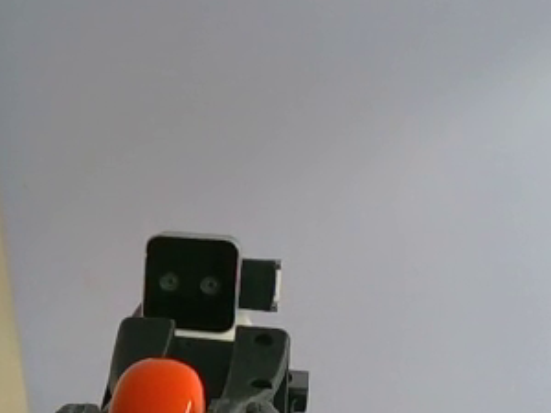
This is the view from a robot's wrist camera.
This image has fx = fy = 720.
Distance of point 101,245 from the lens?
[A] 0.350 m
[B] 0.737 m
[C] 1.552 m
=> B
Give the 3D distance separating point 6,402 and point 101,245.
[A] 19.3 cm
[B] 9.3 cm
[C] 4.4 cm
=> A
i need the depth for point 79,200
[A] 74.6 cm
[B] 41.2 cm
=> A
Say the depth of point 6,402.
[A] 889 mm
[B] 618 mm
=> B
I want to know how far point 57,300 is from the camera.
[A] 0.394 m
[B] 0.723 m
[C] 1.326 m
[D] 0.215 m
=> B
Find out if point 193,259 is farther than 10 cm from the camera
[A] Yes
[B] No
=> A
